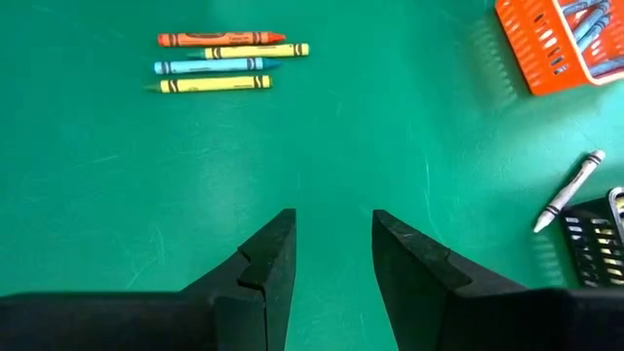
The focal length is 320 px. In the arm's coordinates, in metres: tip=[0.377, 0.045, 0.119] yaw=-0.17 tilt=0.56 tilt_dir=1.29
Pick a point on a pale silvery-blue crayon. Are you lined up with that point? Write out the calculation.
Pale silvery-blue crayon: pixel (581, 32)
Spot straight below the gripper: (315, 233)
Offset right in the image ≈ 0.233 m
Offset up in the image ≈ 0.172 m
Image right, in the arm's axes = (cos(yaw), sin(yaw)) = (cos(-0.17), sin(-0.17)) = (0.986, -0.169)
Image up, in the arm's axes = (-sin(yaw), cos(yaw)) = (0.169, 0.986)
Move = offset right × image right + offset up × image up = 0.233 × (0.986, -0.169) + 0.172 × (0.169, 0.986) = (0.259, 0.130) m
New position = tip + move = (0.377, 0.045) + (0.259, 0.130) = (0.636, 0.175) m
Length of the move = √(0.259² + 0.130²) = 0.290 m
Lined up (within 0.02 m)? 0.290 ≥ 0.02, so no
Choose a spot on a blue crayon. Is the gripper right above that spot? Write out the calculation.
Blue crayon: pixel (168, 67)
Spot straight below the gripper: (315, 233)
Offset right in the image ≈ -0.106 m
Offset up in the image ≈ 0.116 m
Image right, in the arm's axes = (cos(yaw), sin(yaw)) = (cos(-0.17), sin(-0.17)) = (0.986, -0.169)
Image up, in the arm's axes = (-sin(yaw), cos(yaw)) = (0.169, 0.986)
Move = offset right × image right + offset up × image up = -0.106 × (0.986, -0.169) + 0.116 × (0.169, 0.986) = (-0.085, 0.132) m
New position = tip + move = (0.377, 0.045) + (-0.085, 0.132) = (0.292, 0.177) m
Length of the move = √((-0.085)² + 0.132²) = 0.157 m
Lined up (within 0.02 m)? 0.157 ≥ 0.02, so no
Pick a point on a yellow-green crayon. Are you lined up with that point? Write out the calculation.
Yellow-green crayon: pixel (258, 82)
Spot straight below the gripper: (315, 233)
Offset right in the image ≈ -0.042 m
Offset up in the image ≈ 0.108 m
Image right, in the arm's axes = (cos(yaw), sin(yaw)) = (cos(-0.17), sin(-0.17)) = (0.986, -0.169)
Image up, in the arm's axes = (-sin(yaw), cos(yaw)) = (0.169, 0.986)
Move = offset right × image right + offset up × image up = -0.042 × (0.986, -0.169) + 0.108 × (0.169, 0.986) = (-0.023, 0.114) m
New position = tip + move = (0.377, 0.045) + (-0.023, 0.114) = (0.354, 0.159) m
Length of the move = √((-0.023)² + 0.114²) = 0.116 m
Lined up (within 0.02 m)? 0.116 ≥ 0.02, so no
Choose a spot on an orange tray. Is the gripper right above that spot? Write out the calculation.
Orange tray: pixel (536, 23)
Spot straight below the gripper: (315, 233)
Offset right in the image ≈ 0.166 m
Offset up in the image ≈ 0.155 m
Image right, in the arm's axes = (cos(yaw), sin(yaw)) = (cos(-0.17), sin(-0.17)) = (0.986, -0.169)
Image up, in the arm's axes = (-sin(yaw), cos(yaw)) = (0.169, 0.986)
Move = offset right × image right + offset up × image up = 0.166 × (0.986, -0.169) + 0.155 × (0.169, 0.986) = (0.190, 0.125) m
New position = tip + move = (0.377, 0.045) + (0.190, 0.125) = (0.567, 0.170) m
Length of the move = √(0.190² + 0.125²) = 0.227 m
Lined up (within 0.02 m)? 0.227 ≥ 0.02, so no
